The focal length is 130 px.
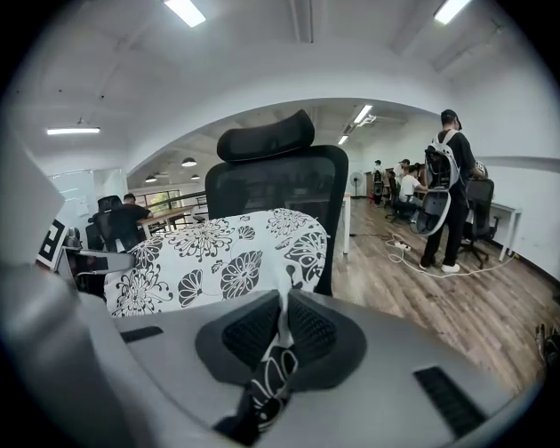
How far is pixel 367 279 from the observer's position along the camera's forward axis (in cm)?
102.2

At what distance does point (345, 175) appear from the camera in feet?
1.11

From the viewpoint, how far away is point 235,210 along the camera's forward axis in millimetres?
448

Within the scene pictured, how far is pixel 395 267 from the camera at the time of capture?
107.6 centimetres

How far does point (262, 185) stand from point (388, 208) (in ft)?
14.30

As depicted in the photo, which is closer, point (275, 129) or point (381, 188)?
point (275, 129)

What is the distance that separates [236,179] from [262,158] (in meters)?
0.12

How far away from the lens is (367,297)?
844 millimetres

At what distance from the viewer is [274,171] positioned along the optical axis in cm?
41.0

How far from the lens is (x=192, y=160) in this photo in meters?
3.51

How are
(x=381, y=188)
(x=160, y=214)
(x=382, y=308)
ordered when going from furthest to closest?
(x=381, y=188), (x=160, y=214), (x=382, y=308)

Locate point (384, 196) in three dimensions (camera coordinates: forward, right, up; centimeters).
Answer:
(334.5, 310.6, 83.5)

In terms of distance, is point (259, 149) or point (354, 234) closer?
point (259, 149)

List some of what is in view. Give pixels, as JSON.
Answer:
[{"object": "cushion", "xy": [218, 260]}]

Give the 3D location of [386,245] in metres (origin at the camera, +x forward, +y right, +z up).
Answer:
(1.485, 1.403, -0.291)

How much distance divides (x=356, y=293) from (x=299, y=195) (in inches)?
39.02

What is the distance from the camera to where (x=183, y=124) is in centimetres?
179.2

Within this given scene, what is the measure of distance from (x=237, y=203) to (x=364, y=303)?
106.3 centimetres
